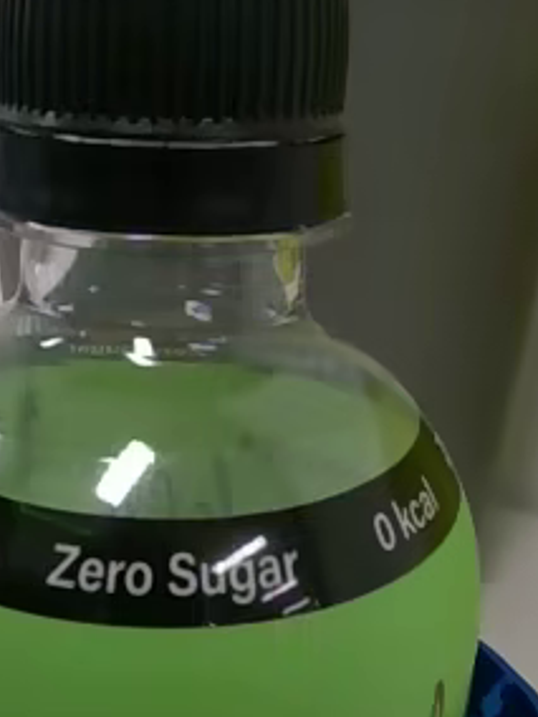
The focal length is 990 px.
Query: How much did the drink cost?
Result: I can't tell the price from the photo.
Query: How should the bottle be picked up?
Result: Grip it firmly around the body without squeezing too hard, and keep it upright.
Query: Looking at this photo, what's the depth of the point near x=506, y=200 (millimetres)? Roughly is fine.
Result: about 268 mm
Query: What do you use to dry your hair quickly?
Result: A hair dryer.
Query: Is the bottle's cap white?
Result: No, it's black.
